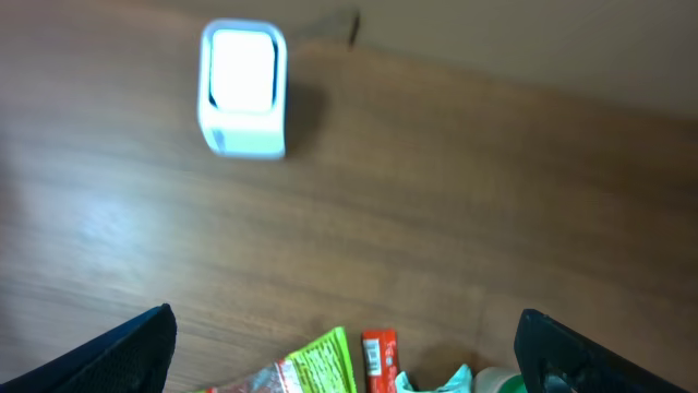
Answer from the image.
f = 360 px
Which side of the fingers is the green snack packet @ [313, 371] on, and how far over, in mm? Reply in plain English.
With respect to the gripper tips, the lateral displacement of the green snack packet @ [313, 371] is 31mm left.
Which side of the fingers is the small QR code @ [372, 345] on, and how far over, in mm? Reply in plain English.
With respect to the gripper tips, the lateral displacement of the small QR code @ [372, 345] is 26mm right.
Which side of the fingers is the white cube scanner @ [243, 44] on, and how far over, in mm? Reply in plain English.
With respect to the gripper tips, the lateral displacement of the white cube scanner @ [243, 44] is 110mm left.
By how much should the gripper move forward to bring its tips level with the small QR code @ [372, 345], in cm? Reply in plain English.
Along the tool axis, the small QR code @ [372, 345] sits beyond the tool tip by 19.2cm.
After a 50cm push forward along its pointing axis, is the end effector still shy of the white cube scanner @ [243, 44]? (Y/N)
N
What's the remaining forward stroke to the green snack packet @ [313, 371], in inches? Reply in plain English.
The axial distance from the jaws to the green snack packet @ [313, 371] is 6.2in.
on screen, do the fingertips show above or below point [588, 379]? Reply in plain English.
In the image, the fingertips are above point [588, 379].
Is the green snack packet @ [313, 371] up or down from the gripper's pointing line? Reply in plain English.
In gripper coordinates, pointing straight at the green snack packet @ [313, 371] requires the gripper to move down.
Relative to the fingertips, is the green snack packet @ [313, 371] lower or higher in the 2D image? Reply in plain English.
The green snack packet @ [313, 371] is lower in the 2D image.
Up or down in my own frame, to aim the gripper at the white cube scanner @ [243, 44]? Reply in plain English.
In the end effector's frame, the vertical direction toward the white cube scanner @ [243, 44] is up.
